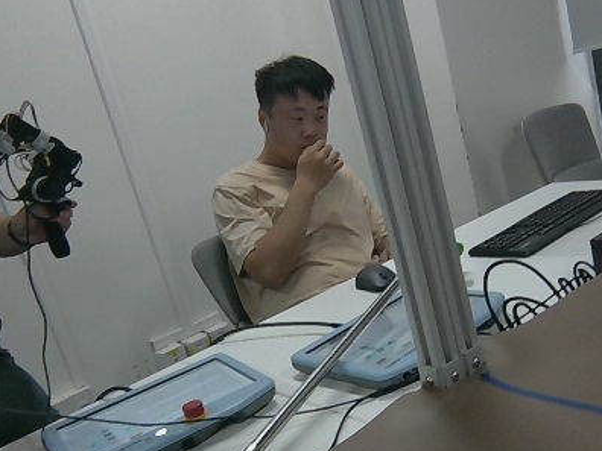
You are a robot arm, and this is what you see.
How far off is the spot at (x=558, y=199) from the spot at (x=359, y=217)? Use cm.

54.1

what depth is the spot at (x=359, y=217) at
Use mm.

1945

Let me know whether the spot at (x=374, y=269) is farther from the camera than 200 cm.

no

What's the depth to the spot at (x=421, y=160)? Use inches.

25.3

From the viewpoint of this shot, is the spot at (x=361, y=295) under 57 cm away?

no

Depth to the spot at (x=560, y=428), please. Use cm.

55.2

